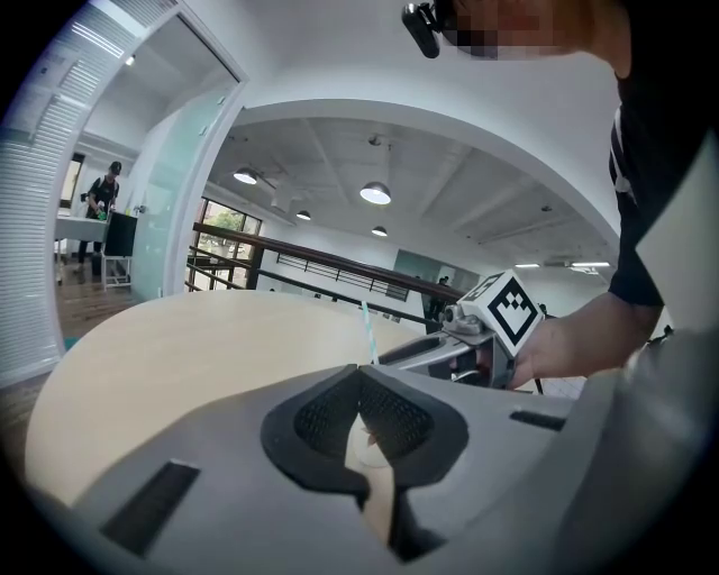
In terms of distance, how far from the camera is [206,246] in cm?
432.6

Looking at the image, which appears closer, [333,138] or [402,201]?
[333,138]

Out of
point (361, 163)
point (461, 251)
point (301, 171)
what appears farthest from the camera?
point (461, 251)

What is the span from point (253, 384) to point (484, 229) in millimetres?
7003

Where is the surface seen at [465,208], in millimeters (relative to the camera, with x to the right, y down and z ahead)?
(3235, -2340, 4383)

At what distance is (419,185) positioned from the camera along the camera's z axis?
4098mm

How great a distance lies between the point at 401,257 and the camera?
6527 millimetres

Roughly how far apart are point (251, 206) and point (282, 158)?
74.98 inches

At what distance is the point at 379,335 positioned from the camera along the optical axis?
0.622m

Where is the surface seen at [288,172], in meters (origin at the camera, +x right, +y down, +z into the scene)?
(-2.248, -3.596, 4.568)

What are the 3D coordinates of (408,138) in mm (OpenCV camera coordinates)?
(939, -2796, 2557)

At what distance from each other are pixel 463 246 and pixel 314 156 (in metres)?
6.217

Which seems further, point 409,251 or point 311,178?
point 409,251

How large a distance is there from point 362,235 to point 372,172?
107.84 inches

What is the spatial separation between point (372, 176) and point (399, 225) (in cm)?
247.6

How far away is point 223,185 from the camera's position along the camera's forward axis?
129.31 inches

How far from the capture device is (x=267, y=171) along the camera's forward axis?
419.7cm

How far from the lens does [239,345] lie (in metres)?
0.308

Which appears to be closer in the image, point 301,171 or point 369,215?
point 301,171

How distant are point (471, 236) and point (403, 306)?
13.110ft

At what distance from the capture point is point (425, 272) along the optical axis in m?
6.523

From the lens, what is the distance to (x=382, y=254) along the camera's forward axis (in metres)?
6.582

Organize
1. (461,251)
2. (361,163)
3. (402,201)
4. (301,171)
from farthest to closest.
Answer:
(461,251) > (402,201) > (301,171) > (361,163)
